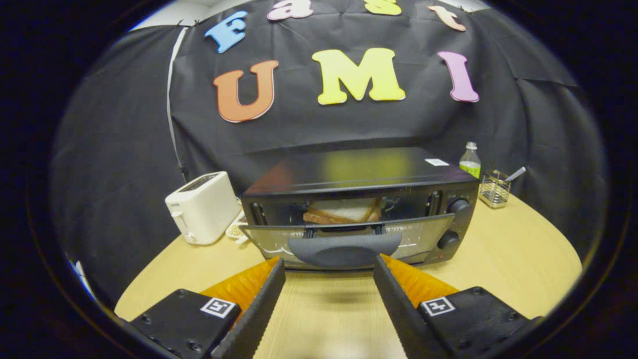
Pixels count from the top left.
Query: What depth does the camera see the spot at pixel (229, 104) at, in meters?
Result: about 0.717 meters
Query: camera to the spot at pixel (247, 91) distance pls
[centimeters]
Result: about 70.2 centimeters
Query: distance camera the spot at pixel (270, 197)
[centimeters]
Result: about 23.2 centimeters
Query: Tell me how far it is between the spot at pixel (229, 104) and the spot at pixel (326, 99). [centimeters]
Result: about 42.6 centimeters
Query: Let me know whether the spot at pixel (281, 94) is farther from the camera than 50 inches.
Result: no
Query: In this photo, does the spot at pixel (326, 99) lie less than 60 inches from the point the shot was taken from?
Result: yes
